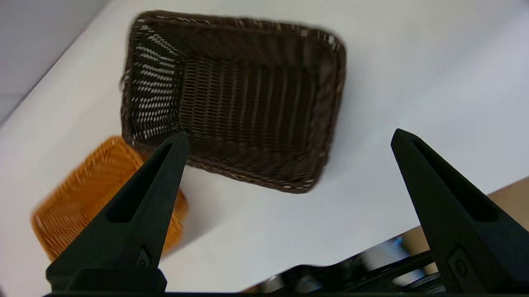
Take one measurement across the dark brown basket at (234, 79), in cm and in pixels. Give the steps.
Real span ≈ 20.7 cm
Edges: (214, 172), (245, 18)
Span in pixels = √((245 − 214)² + (172 − 18)²) = 157 px
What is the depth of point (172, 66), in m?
0.466
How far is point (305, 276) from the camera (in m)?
0.476
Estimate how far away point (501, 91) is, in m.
0.371
